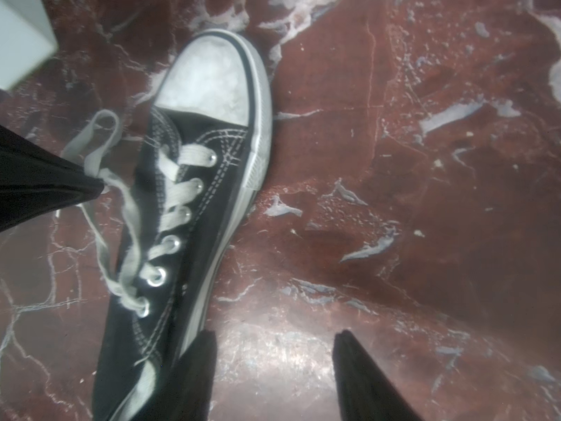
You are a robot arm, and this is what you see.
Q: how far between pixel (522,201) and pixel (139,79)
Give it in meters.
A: Around 0.277 m, point to point.
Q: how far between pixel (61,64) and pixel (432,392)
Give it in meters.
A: Around 0.380 m, point to point.
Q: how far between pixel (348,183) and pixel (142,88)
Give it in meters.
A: Around 0.183 m, point to point.
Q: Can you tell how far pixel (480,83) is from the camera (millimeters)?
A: Maybe 141 mm.
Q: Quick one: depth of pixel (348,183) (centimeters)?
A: Close to 15.4 cm.
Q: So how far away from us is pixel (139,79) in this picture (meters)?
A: Roughly 0.194 m from the viewpoint.
